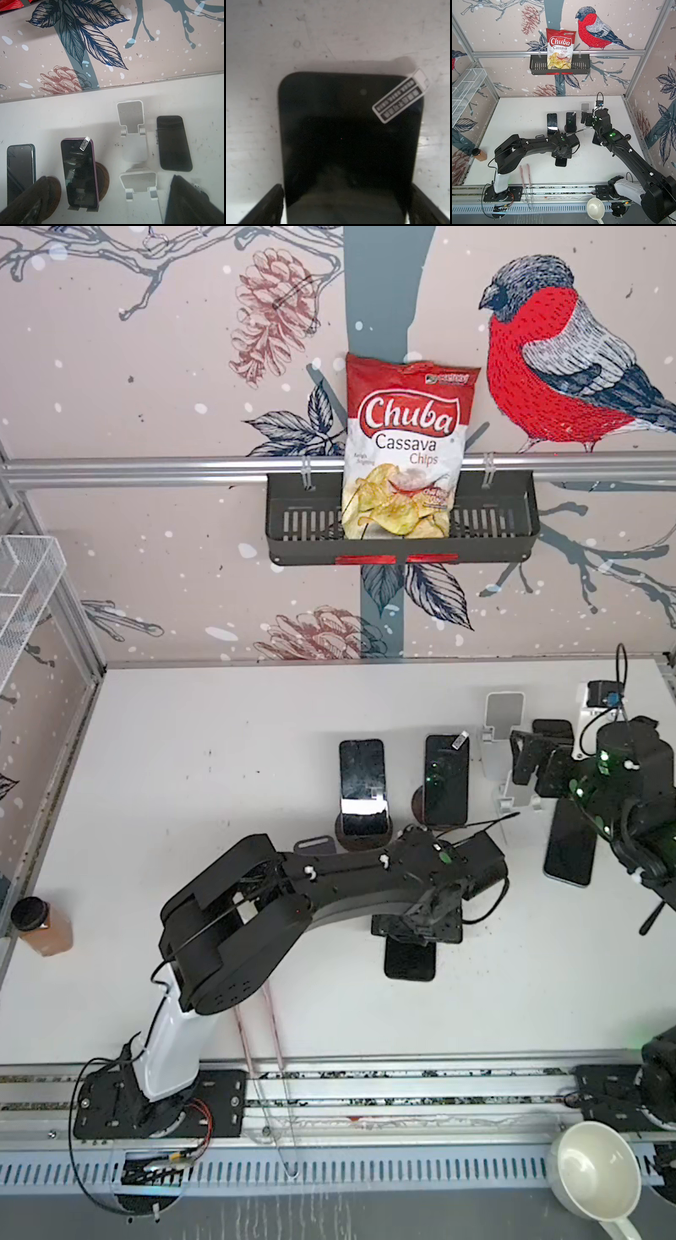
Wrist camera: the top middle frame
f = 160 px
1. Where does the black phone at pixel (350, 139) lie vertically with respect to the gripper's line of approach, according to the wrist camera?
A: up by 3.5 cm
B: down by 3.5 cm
A
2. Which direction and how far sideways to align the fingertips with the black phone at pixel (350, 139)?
right by 0.5 cm
